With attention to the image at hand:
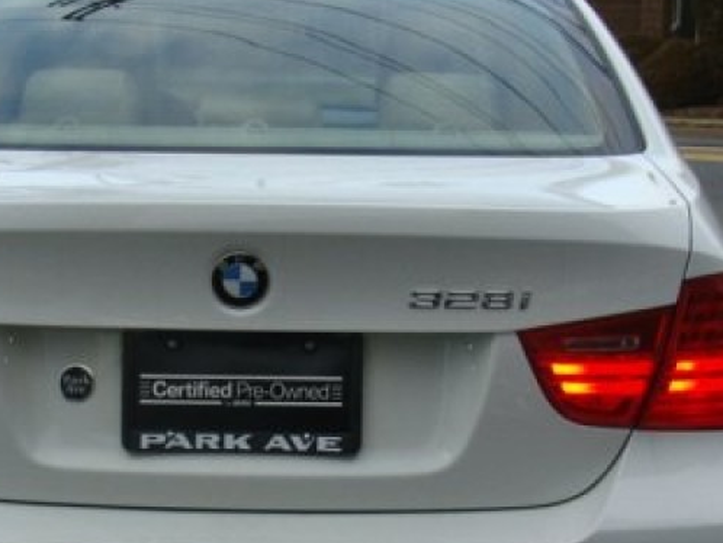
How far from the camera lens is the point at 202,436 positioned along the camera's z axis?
9.00ft

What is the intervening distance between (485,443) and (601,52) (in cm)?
136

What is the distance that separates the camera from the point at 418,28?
3761 millimetres

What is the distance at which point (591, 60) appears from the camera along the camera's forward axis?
12.3 feet

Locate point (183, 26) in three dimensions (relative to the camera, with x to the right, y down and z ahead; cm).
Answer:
(-42, -57, 372)

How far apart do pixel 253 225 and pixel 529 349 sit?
520 millimetres

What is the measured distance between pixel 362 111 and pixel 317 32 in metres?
0.34

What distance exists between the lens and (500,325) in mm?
2742

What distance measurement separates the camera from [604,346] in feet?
9.16

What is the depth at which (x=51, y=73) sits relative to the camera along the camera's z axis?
3562 mm

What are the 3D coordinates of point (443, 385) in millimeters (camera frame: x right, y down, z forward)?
(142, 198, 2776)

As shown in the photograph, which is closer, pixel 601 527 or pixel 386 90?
pixel 601 527

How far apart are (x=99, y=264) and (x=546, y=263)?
764mm

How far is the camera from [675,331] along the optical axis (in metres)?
2.85

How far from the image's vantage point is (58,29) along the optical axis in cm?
372

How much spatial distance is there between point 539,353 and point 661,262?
28 centimetres

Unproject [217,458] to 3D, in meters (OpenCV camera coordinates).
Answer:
(-0.25, 0.32, 2.74)

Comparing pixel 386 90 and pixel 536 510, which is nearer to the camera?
pixel 536 510

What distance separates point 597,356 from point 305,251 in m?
0.54

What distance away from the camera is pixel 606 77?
3.71 meters

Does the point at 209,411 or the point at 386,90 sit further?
the point at 386,90
